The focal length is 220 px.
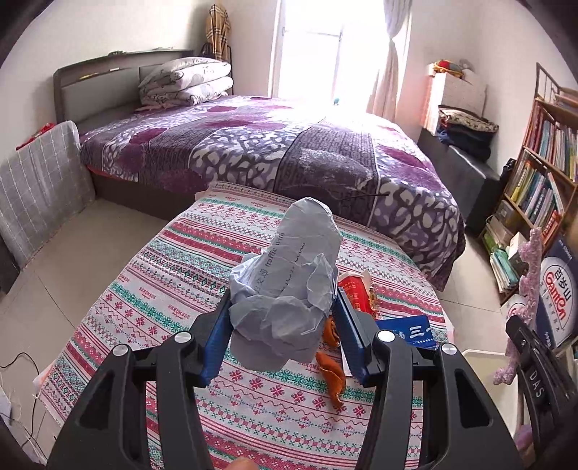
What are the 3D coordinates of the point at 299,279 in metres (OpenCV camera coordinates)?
(0.006, 0.017, 0.093)

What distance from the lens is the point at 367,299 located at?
0.292m

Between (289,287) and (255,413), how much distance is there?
225 millimetres

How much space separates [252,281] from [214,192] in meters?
0.504

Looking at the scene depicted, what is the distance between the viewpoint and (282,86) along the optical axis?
7.080 ft

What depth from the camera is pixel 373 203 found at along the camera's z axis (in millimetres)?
516

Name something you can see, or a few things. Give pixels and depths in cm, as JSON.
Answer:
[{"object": "blue box", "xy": [408, 331], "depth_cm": 26.5}, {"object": "patterned tablecloth", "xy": [169, 285], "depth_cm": 32.6}, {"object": "crumpled grey-white paper wad", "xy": [289, 267], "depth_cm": 9.6}, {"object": "purple cover", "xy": [289, 152], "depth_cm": 57.3}]

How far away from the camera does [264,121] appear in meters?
0.857

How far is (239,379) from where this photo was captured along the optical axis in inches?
9.37

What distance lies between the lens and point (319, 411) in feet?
0.699

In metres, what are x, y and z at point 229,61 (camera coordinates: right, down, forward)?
(-0.642, -2.080, 1.926)

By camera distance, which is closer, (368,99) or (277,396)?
(277,396)

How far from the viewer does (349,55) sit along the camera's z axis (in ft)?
5.610

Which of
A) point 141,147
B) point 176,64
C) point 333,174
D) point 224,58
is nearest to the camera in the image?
point 333,174

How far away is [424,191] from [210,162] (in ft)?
1.972

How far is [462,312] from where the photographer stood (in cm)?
62.2

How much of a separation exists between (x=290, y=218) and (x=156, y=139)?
82.0cm

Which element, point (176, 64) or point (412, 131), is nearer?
point (176, 64)
